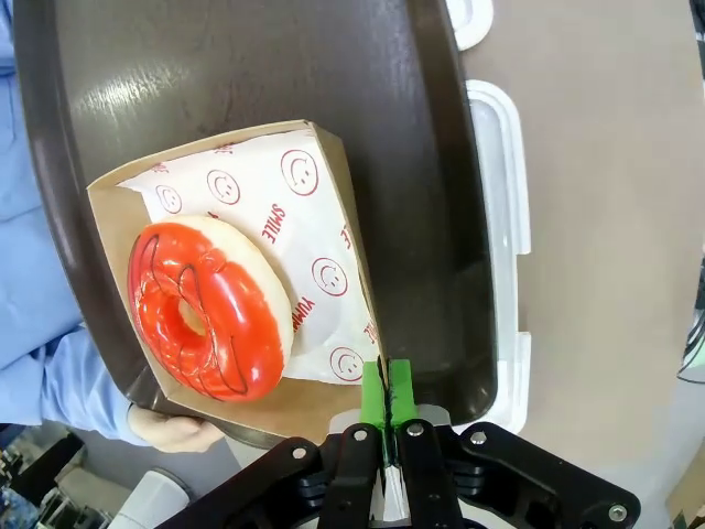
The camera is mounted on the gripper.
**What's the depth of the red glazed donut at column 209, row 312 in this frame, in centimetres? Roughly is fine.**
About 15 centimetres

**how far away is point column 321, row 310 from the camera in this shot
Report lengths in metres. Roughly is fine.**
About 0.17 metres

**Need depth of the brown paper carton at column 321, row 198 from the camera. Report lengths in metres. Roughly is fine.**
About 0.15 metres

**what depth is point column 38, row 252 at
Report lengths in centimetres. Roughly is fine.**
About 39 centimetres

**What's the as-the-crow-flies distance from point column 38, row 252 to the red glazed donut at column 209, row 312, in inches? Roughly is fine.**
About 17 inches

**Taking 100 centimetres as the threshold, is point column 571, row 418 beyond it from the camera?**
No

